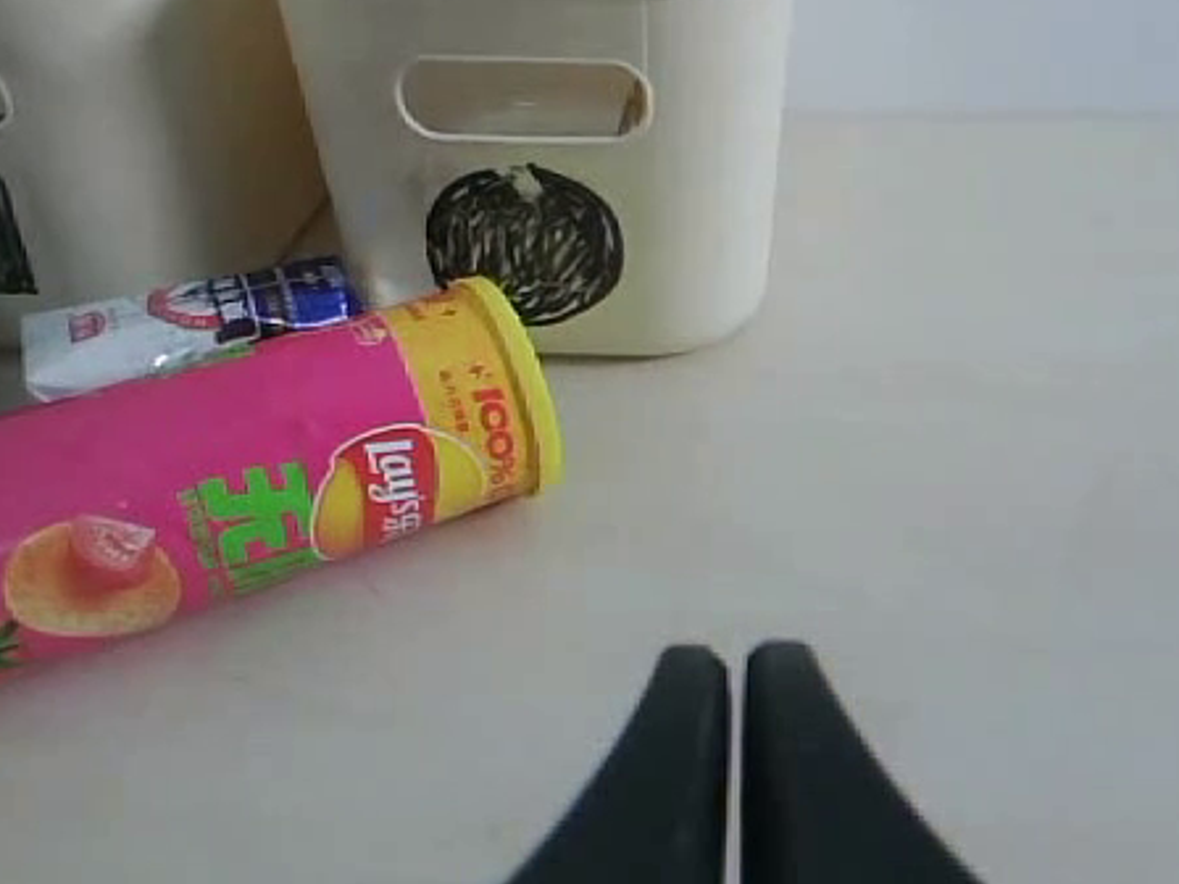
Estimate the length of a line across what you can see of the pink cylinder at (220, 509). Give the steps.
Real span ≈ 6.4 cm
Edge pixels: (176, 374), (247, 591)
Apparent span = √((247 − 176)² + (591 − 374)²) = 228 px
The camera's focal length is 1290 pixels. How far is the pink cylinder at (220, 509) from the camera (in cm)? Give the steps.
Depth = focal length × real span ÷ apparent span = 1290 × 6.4 ÷ 228 = 36.2 cm
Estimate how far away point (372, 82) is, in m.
0.416
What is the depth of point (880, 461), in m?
0.440
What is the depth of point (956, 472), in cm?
43.5
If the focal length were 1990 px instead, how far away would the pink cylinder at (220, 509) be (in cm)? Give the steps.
Depth = focal length × real span ÷ apparent span = 1990 × 6.4 ÷ 228 = 55.9 cm
